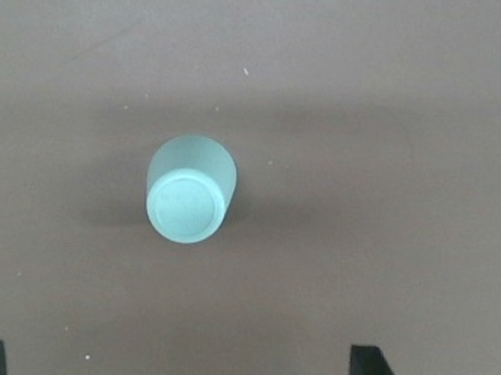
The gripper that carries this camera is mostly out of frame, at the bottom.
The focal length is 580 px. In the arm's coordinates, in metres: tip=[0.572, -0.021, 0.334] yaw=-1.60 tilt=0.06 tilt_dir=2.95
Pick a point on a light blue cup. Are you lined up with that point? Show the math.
Light blue cup: pixel (193, 175)
Spot straight below the gripper: (207, 157)
Offset right in the picture ≈ -0.010 m
Offset up in the picture ≈ -0.006 m
Picture right, in the arm's axes = (cos(yaw), sin(yaw)) = (cos(-1.60), sin(-1.60)) = (-0.029, -1.000)
Picture up, in the arm's axes = (-sin(yaw), cos(yaw)) = (1.000, -0.029)
Move = offset right × picture right + offset up × picture up = -0.010 × (-0.029, -1.000) + (-0.006) × (1.000, -0.029) = (-0.006, 0.010) m
Target = tip + move = (0.572, -0.021) + (-0.006, 0.010) = (0.566, -0.011) m
Distance to move = √((-0.006)² + 0.010²) = 0.012 m
Lined up (within 0.02 m)? 0.012 < 0.02, so yes
